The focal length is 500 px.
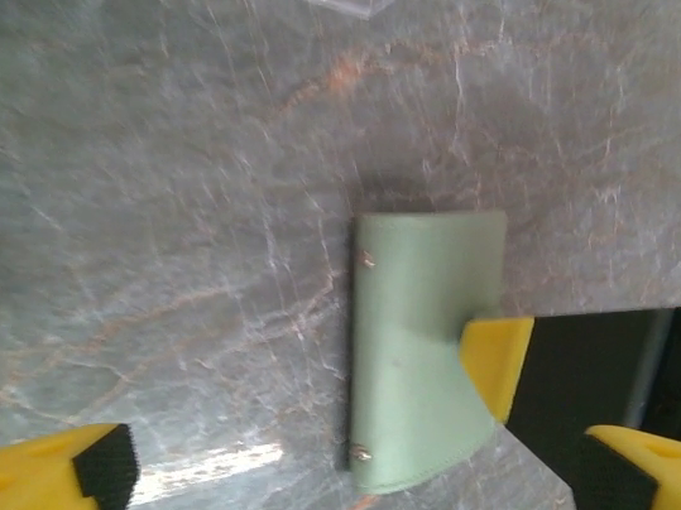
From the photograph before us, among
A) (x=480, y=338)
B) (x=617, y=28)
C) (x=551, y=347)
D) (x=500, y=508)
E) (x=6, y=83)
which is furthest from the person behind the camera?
(x=617, y=28)

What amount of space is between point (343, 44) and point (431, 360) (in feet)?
0.40

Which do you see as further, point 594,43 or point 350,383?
point 594,43

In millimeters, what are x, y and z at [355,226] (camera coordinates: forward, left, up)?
(186, -6, 11)

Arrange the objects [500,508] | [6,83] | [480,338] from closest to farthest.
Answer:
[6,83], [480,338], [500,508]

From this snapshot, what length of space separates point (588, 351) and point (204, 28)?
0.15 m

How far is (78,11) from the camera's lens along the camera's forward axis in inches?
5.07

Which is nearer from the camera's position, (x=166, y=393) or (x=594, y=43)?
(x=166, y=393)

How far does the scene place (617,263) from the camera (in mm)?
314

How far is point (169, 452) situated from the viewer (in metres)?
0.15

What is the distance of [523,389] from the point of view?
5.92 inches

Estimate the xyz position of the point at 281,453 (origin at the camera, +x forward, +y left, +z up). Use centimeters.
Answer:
(17.6, 2.1, -7.1)

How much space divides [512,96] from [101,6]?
17.9 cm

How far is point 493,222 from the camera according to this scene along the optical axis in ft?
0.70

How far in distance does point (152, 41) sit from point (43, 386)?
99 mm

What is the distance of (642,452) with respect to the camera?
2.97 inches

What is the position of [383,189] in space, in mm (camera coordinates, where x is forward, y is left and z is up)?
(194, -17, 25)

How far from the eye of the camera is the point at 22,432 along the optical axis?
12.8 cm

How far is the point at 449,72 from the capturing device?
21.0 centimetres

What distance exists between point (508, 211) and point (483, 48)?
0.08m

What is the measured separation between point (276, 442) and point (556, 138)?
0.21 metres

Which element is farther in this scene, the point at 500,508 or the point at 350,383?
the point at 500,508

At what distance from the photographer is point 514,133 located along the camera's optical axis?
24.0 cm
